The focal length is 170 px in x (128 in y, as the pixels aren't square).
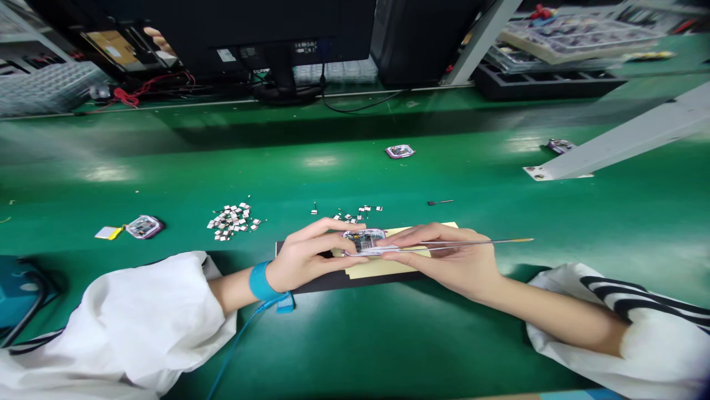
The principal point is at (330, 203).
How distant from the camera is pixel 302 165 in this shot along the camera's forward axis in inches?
13.61

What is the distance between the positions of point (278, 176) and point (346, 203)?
0.491 feet

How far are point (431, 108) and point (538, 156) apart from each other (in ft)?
1.082

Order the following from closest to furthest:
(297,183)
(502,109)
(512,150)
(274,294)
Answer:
(274,294) → (297,183) → (512,150) → (502,109)

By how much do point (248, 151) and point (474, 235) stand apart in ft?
1.456

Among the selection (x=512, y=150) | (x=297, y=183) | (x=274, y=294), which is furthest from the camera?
(x=512, y=150)

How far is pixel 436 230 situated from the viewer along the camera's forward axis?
0.471 ft

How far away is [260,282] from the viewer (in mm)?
181

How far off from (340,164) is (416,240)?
0.249 meters

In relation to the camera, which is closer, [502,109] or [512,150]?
[512,150]

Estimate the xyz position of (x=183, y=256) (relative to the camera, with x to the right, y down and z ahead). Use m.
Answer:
(-0.152, 0.073, 0.178)

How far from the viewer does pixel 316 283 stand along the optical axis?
0.699ft

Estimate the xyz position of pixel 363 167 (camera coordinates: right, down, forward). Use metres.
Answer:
(0.065, -0.091, 0.331)

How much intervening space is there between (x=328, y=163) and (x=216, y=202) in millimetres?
223

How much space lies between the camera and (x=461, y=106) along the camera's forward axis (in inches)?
19.05

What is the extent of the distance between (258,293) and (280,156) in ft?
1.060

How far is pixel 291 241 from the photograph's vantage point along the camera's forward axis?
0.170m

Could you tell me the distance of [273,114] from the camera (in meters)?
0.511

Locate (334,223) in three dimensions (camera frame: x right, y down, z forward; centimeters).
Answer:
(0.5, 2.7, 17.7)

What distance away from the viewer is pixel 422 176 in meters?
0.310

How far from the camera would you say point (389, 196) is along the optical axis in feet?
0.932

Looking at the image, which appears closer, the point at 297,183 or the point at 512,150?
the point at 297,183
